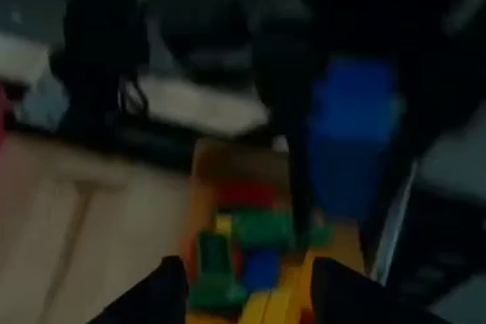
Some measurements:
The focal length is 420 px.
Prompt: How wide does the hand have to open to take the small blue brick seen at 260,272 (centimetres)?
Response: 3.6cm.

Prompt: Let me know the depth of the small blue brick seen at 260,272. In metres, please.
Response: 0.406m.

